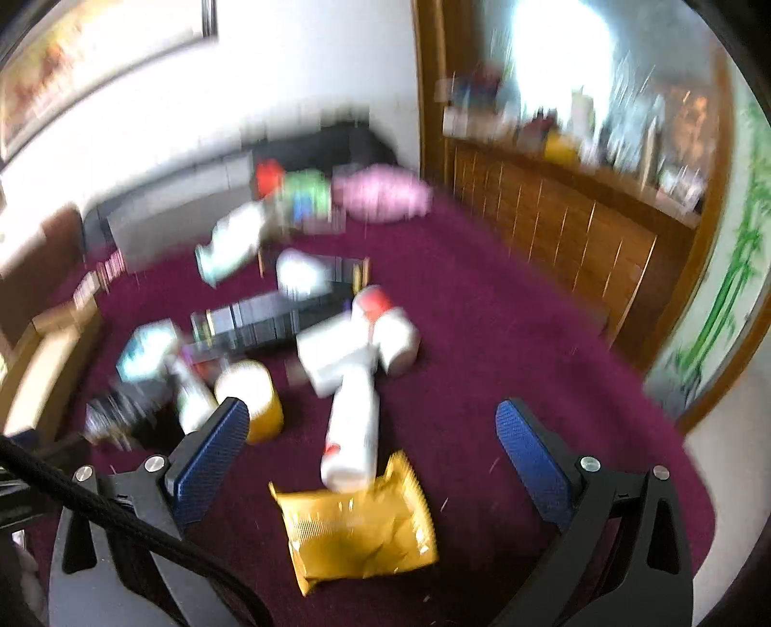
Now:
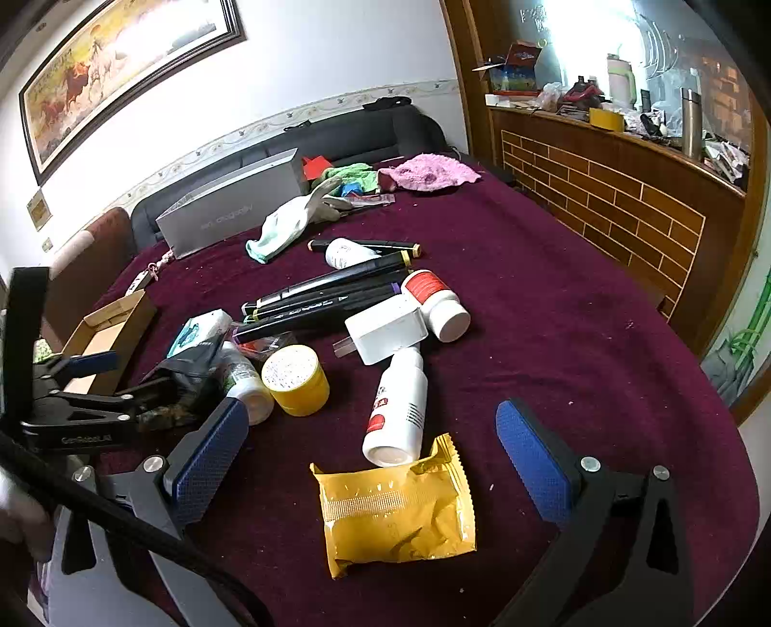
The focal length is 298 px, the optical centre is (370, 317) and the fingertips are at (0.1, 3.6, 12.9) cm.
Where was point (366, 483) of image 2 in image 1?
[327, 504]
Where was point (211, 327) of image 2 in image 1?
[162, 344]
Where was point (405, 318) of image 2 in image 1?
[355, 340]
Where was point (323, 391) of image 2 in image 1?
[277, 414]
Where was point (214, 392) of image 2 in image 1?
[168, 412]
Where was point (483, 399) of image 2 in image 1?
[433, 422]
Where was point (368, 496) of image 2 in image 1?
[331, 516]
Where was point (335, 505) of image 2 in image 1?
[300, 525]
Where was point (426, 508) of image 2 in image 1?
[385, 525]
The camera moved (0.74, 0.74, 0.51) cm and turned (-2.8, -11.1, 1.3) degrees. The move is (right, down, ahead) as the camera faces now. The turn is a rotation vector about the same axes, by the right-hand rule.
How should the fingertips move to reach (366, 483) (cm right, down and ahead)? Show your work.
Match in image 1: (327, 504)
Lens distortion: too large to triangulate
Depth by eye ≈ 12.4 cm
Right of the camera ≈ -0.2 cm
Down from the camera ≈ 7.8 cm
Offset = (right, down, depth) − fingertips = (-0.2, 7.8, 12.4) − (0.1, 3.6, 12.9) = (-0.3, 4.2, -0.5) cm
Is that point where the fingertips would close? no
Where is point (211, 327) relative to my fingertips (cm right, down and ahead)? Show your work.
Match in image 1: (162, 344)
Lens distortion: too large to triangulate
Depth by eye ≈ 24.7 cm
Right of the camera ≈ -14.7 cm
Down from the camera ≈ 0.9 cm
Offset = (right, down, depth) − fingertips = (-14.7, 0.9, 24.7) − (0.1, 3.6, 12.9) = (-14.8, -2.7, 11.8) cm
Is that point where the fingertips would close? no
